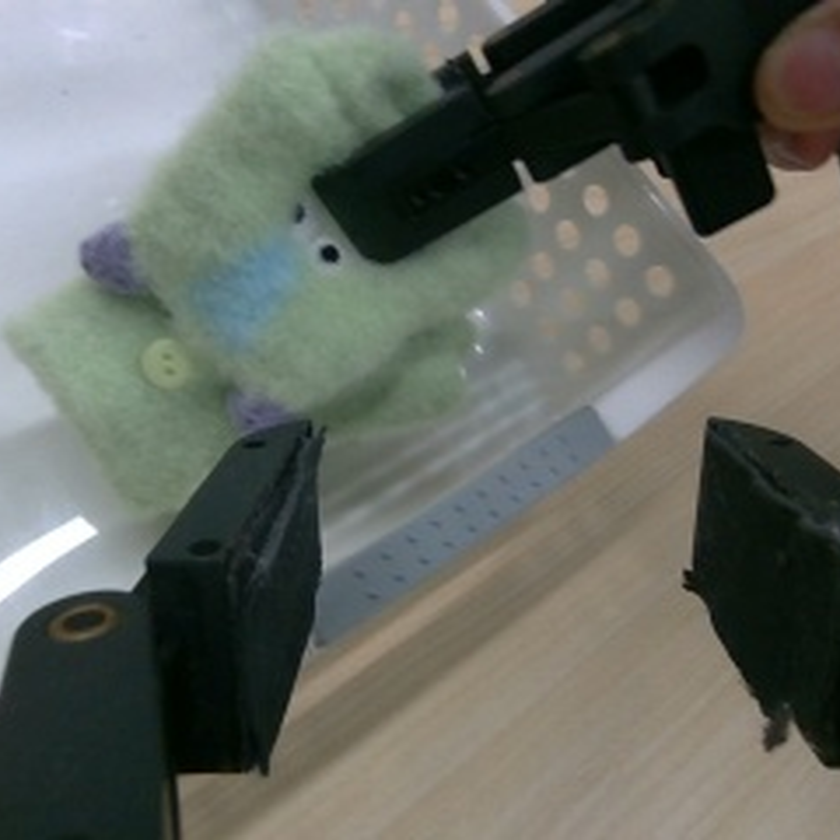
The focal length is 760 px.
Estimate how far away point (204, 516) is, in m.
0.077
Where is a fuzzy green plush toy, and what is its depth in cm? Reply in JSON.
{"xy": [225, 327], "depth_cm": 15.8}
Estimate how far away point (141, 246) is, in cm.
15.7
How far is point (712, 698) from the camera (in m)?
0.241
